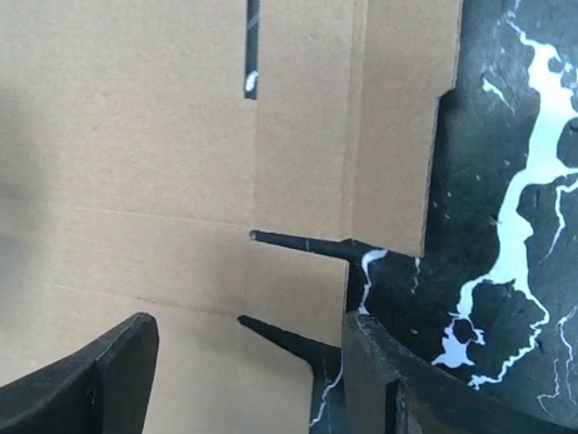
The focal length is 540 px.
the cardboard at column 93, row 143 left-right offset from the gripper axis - 55 millimeters to the left
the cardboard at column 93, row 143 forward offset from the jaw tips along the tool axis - 73 millimeters
